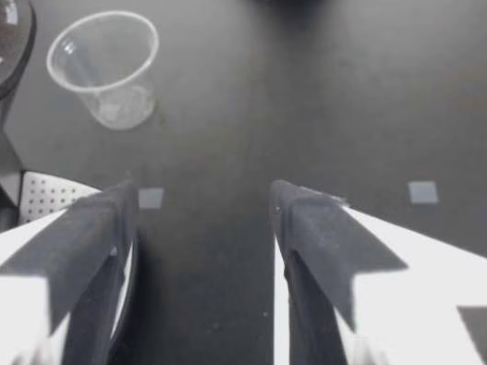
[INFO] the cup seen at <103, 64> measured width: 9.4 centimeters.
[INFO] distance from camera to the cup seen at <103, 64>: 53.2 centimeters.
